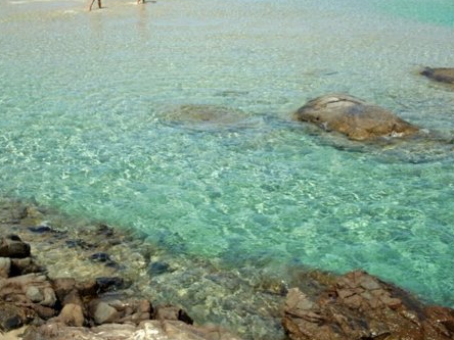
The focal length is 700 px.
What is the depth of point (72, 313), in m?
6.914
